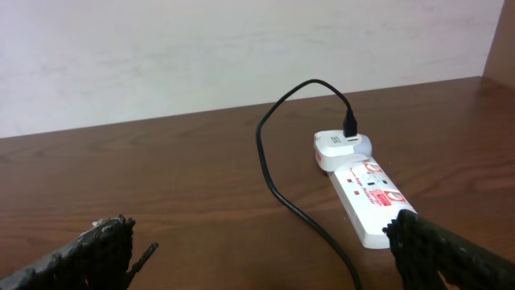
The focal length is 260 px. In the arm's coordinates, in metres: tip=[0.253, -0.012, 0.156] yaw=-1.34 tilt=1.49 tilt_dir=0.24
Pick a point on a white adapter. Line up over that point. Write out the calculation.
White adapter: at (372, 198)
Spot straight below the gripper: below the picture
Error right in the picture ≈ 0.116 m
Error up in the picture ≈ 0.163 m
Picture right, in the arm's axes = (cos(yaw), sin(yaw)) = (cos(-1.34), sin(-1.34)) = (0.229, -0.973)
Picture up, in the arm's axes = (-sin(yaw), cos(yaw)) = (0.973, 0.229)
Move = error right × picture right + error up × picture up = 0.116 × (0.229, -0.973) + 0.163 × (0.973, 0.229) = (0.185, -0.076) m
New position = tip + move = (0.253, -0.012) + (0.185, -0.076) = (0.438, -0.088) m
Distance to move = √(0.185² + (-0.076)²) = 0.200 m
Lined up before the move (within 0.02 m)? 0.200 ≥ 0.02, so no
